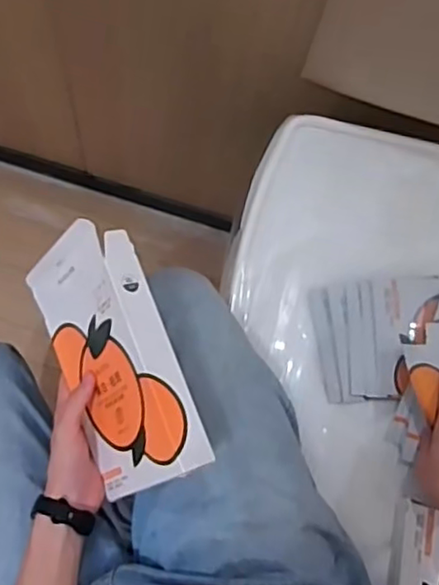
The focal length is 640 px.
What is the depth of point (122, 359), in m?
0.577
